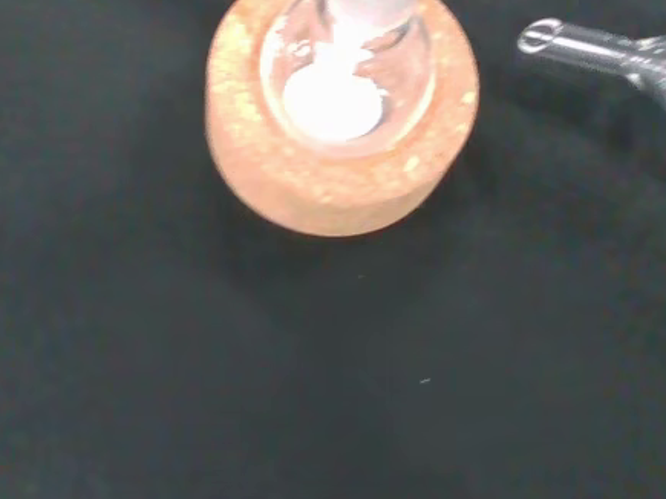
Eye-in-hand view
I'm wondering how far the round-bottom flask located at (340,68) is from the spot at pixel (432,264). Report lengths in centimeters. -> approx. 7.0 cm
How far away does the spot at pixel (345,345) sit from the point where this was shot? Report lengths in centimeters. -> approx. 27.7 cm
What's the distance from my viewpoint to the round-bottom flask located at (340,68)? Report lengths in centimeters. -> approx. 25.4 cm
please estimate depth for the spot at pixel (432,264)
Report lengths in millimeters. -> approx. 289 mm
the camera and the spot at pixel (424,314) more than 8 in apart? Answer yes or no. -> yes
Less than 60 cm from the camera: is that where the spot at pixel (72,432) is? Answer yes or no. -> yes
